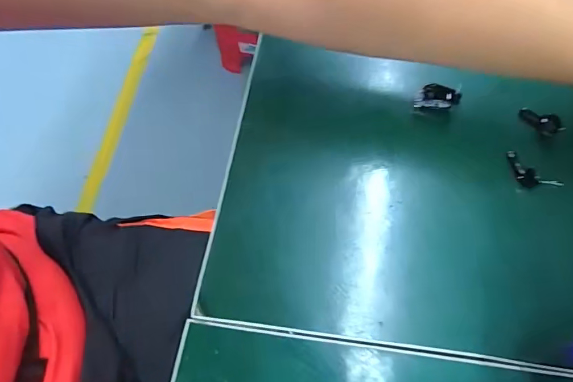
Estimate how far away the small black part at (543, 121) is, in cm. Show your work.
Edge pixels: (518, 117), (564, 127)
True size ≈ 3.7 cm
Size in pixels = √((564 - 518)² + (127 - 117)²) = 47 px
Focal length ≈ 400 px
Depth = focal length · true size / size in pixels = 400 · 3.7 / 47 = 31.5 cm
